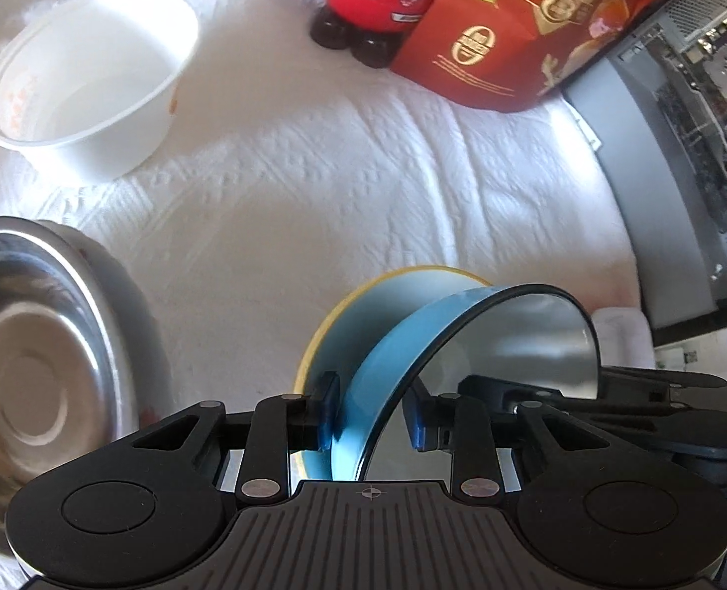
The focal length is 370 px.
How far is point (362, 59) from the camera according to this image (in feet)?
1.004

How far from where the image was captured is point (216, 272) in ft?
0.704

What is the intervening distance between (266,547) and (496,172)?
354 millimetres

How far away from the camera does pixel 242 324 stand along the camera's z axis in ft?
0.697

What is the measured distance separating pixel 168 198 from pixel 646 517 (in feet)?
0.873

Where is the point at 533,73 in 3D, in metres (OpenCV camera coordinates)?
(0.167, -0.219, 0.291)

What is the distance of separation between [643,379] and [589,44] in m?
0.342

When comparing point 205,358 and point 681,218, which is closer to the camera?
point 205,358

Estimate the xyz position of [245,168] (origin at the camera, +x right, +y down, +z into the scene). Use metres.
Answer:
(-0.082, -0.088, 0.239)

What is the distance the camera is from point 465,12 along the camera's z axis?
0.777 feet

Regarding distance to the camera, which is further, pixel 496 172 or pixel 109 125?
pixel 496 172

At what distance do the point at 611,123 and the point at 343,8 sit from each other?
0.332 m

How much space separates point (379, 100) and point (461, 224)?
0.440ft

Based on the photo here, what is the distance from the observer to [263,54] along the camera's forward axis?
264mm

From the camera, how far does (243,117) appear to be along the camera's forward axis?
0.247 metres

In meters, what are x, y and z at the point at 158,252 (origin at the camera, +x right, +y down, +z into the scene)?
(-0.127, -0.026, 0.204)

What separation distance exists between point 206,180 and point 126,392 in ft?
0.504

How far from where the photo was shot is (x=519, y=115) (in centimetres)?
37.4

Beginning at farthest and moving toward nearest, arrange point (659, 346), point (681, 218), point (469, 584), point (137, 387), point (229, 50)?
1. point (659, 346)
2. point (681, 218)
3. point (229, 50)
4. point (137, 387)
5. point (469, 584)

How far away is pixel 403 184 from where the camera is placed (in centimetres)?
28.4

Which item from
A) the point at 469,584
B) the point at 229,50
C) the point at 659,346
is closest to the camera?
the point at 469,584

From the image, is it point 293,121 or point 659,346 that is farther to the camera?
point 659,346

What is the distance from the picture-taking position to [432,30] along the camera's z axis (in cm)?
26.4
